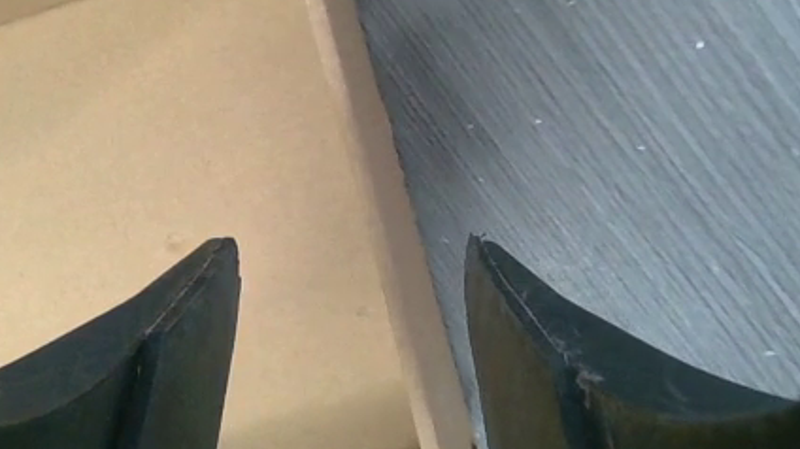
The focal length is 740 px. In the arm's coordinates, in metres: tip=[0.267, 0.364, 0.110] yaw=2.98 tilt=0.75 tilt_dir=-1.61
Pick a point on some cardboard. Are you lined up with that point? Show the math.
Cardboard: at (66, 57)
Spot straight below the gripper: (365, 211)
Gap right in the picture ≈ -0.108 m
Gap up in the picture ≈ 0.039 m
Picture right, in the arm's axes = (cos(yaw), sin(yaw)) = (cos(2.98), sin(2.98)) = (-0.987, 0.161)
Picture up, in the arm's axes = (-sin(yaw), cos(yaw)) = (-0.161, -0.987)
Move = gap right × picture right + gap up × picture up = -0.108 × (-0.987, 0.161) + 0.039 × (-0.161, -0.987) = (0.100, -0.056) m
Goal = tip + move = (0.267, 0.364) + (0.100, -0.056) = (0.367, 0.308) m
Distance to move = √(0.100² + (-0.056)²) = 0.115 m
Lined up (within 0.02 m)? 0.115 ≥ 0.02, so no
